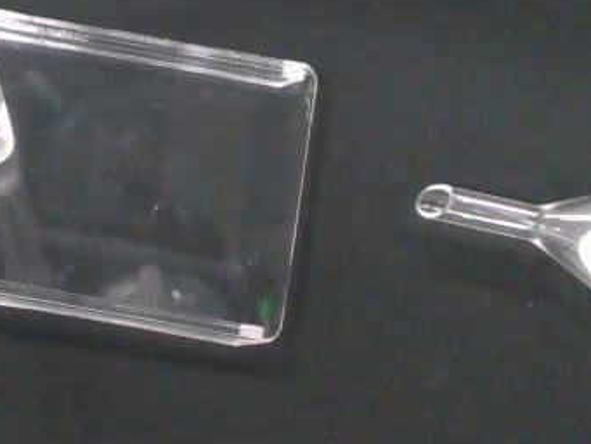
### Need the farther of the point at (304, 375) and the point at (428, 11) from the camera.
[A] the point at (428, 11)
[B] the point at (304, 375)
A

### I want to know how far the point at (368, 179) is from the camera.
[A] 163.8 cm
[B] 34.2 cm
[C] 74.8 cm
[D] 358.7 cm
B

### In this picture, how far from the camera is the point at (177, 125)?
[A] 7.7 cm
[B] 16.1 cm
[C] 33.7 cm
C

